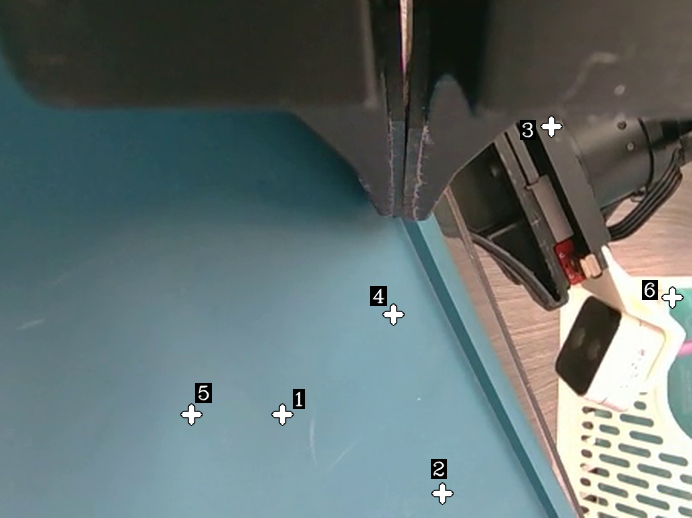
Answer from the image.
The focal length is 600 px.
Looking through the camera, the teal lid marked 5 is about 119 millimetres away.
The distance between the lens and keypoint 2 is 158 millimetres.
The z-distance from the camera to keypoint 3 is 209 millimetres.
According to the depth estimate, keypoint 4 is 146 millimetres from the camera.
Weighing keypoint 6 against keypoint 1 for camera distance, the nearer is keypoint 1.
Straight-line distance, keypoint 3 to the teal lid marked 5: 157 millimetres.
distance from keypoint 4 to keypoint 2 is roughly 53 millimetres
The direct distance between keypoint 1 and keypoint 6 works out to 460 millimetres.
